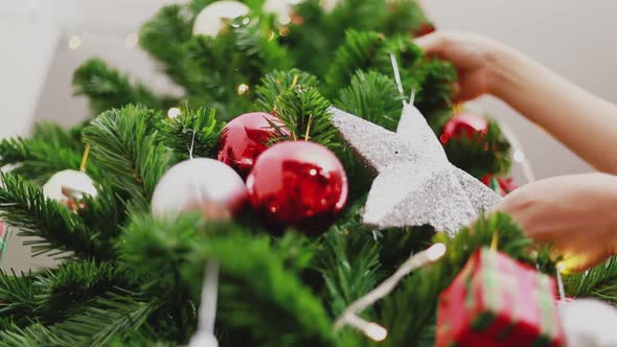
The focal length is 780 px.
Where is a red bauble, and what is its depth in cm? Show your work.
Location: (298, 186)
Edge pixels: (249, 175), (346, 198)
Span in pixels = √((346 - 249)² + (198 - 175)²) = 100 px
Real span ≈ 7.2 cm
Depth = focal length · real span / span in pixels = 780 · 7.2 / 100 = 56.2 cm
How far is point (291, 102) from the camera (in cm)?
62.1
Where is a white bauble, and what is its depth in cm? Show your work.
Location: (199, 189)
Edge pixels: (154, 193), (245, 186)
Span in pixels = √((245 - 154)² + (193 - 186)²) = 91 px
Real span ≈ 6.4 cm
Depth = focal length · real span / span in pixels = 780 · 6.4 / 91 = 54.9 cm
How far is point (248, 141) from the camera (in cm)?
65.0
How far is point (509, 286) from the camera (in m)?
0.47
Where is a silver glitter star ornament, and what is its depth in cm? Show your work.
Location: (413, 175)
Edge pixels: (332, 110), (472, 221)
Span in pixels = √((472 - 332)² + (221 - 110)²) = 179 px
Real span ≈ 14.3 cm
Depth = focal length · real span / span in pixels = 780 · 14.3 / 179 = 62.3 cm
